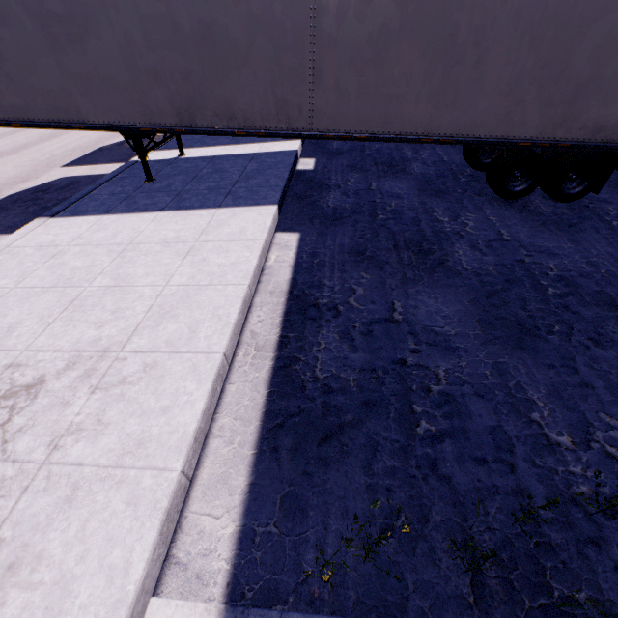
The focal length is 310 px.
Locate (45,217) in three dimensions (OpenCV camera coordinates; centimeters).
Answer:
(-575, -199, 675)

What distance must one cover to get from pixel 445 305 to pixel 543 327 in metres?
1.32

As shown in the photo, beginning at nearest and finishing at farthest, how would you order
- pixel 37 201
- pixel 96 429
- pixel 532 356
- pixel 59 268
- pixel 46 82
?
pixel 96 429, pixel 532 356, pixel 59 268, pixel 46 82, pixel 37 201

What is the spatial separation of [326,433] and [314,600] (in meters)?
1.30

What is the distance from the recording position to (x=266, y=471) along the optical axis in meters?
3.00

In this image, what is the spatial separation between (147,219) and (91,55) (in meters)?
3.49

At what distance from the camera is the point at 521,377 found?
378cm

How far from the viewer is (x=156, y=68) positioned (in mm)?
6309

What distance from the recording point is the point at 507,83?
6.03m

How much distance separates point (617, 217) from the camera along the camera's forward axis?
6867 mm

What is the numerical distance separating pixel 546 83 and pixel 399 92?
277 centimetres

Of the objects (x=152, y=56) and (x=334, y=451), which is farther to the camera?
(x=152, y=56)

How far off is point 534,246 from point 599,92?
325 cm

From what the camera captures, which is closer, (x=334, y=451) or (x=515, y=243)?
(x=334, y=451)

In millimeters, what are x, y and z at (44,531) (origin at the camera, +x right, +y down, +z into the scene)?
(-1956, 1649, 2289)

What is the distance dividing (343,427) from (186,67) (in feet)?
24.3

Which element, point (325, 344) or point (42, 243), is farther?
point (42, 243)

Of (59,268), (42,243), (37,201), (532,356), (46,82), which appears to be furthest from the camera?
(37,201)

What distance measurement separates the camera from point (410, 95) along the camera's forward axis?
6.27 m

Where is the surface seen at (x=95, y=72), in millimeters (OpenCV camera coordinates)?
(-4464, -4928, 6449)

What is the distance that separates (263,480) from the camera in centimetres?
294

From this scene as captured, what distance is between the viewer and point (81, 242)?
227 inches

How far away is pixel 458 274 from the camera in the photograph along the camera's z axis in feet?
17.6
